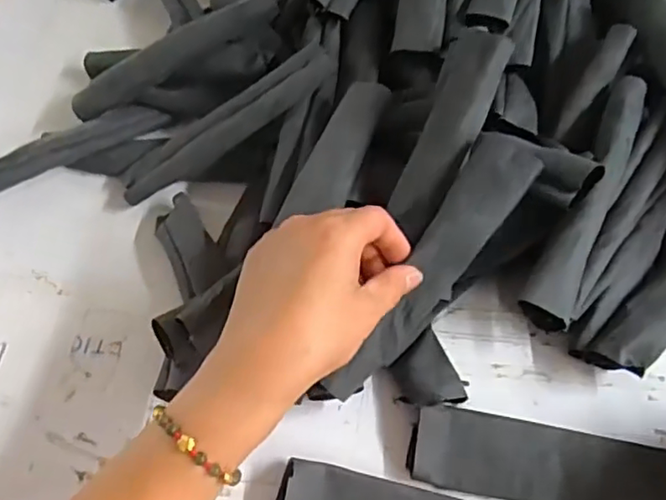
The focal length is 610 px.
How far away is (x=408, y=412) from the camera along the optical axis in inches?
15.21

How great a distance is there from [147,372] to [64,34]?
14.92 inches

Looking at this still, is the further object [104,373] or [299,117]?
[299,117]

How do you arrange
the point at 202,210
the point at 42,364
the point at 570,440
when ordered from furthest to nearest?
the point at 202,210 > the point at 42,364 > the point at 570,440

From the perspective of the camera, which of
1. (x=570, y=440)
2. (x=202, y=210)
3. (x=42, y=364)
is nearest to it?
(x=570, y=440)

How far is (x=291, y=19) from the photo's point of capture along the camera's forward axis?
1.727 feet

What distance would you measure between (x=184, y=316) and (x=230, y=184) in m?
0.162

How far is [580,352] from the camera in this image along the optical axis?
39.2 centimetres

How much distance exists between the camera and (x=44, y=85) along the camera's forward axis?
56.3 centimetres

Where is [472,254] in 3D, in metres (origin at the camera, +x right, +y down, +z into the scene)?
(0.085, 0.003, 0.367)

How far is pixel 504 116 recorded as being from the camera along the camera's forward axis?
1.354 ft

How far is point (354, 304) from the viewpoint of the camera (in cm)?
30.5

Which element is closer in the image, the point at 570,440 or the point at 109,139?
the point at 570,440

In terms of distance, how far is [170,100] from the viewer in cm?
51.0

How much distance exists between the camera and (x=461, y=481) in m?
0.354

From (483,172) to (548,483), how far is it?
184mm

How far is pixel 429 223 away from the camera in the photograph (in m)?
0.363

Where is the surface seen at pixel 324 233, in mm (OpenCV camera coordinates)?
(-4, -8, 300)

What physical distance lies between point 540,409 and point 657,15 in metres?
0.277

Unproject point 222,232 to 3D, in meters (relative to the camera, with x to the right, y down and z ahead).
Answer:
(-0.082, -0.013, 0.453)

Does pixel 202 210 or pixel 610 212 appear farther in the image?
pixel 202 210

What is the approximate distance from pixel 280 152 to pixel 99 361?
0.619ft

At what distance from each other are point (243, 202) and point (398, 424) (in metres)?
0.202
